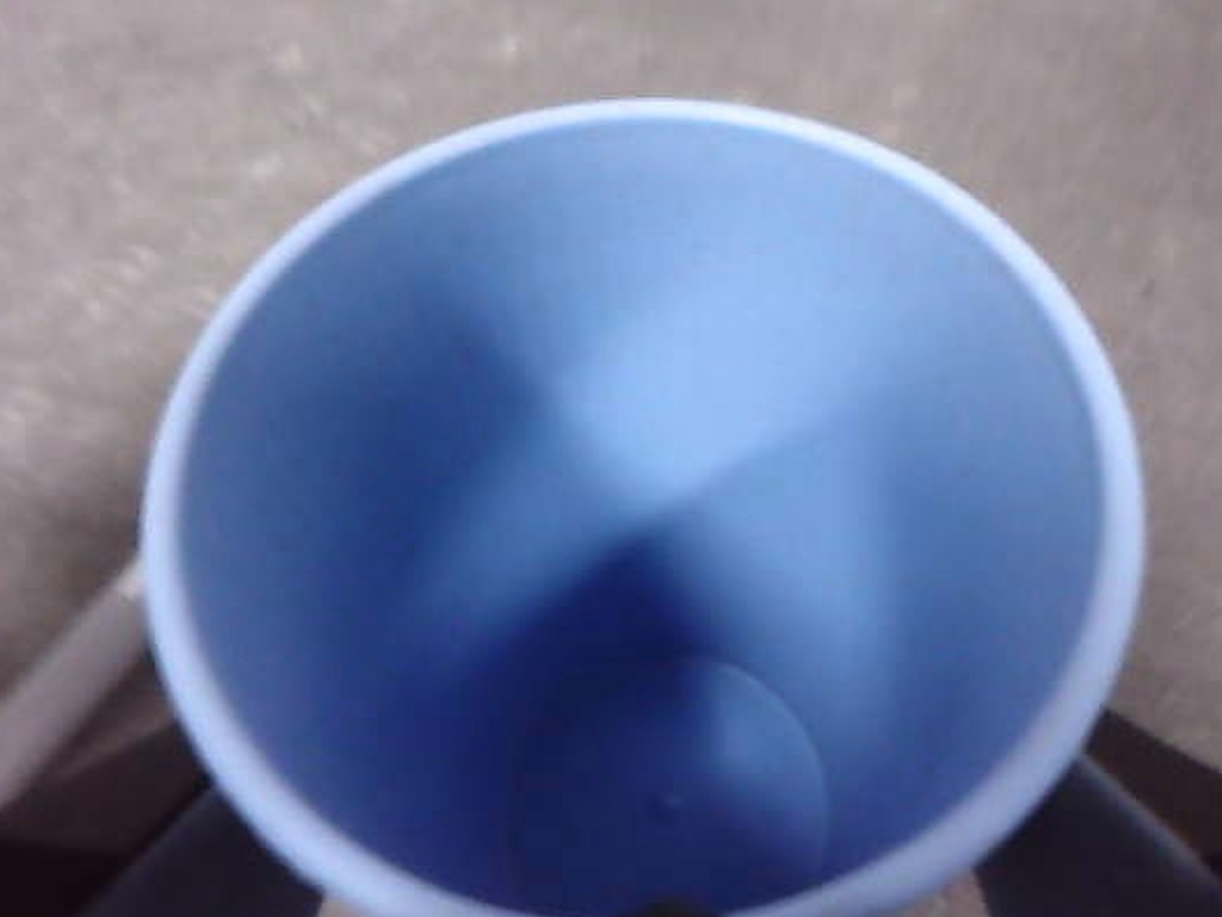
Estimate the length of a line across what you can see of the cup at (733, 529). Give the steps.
Real span ≈ 7.3 cm
Endpoints: (143, 569), (1142, 502)
Apparent span = √((1142 − 143)² + (569 − 502)²) = 1001 px
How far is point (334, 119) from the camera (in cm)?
44.1
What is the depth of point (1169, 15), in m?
0.45
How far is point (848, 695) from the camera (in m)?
0.14
